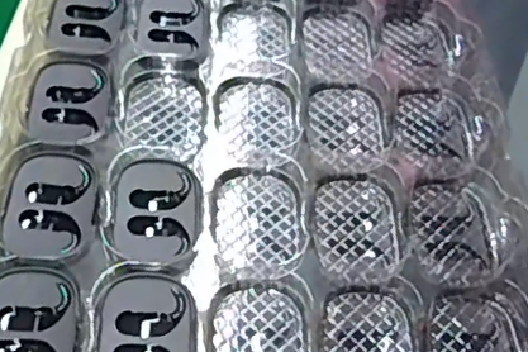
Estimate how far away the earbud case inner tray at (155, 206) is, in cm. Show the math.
Edge pixels: (155, 159), (155, 265)
Real size ≈ 7.5 cm
Size in the image = 265 - 159 = 106 px
Focal length ≈ 720 px
Distance from the camera = focal length · real size / size in the image = 720 · 7.5 / 106 = 50.9 cm
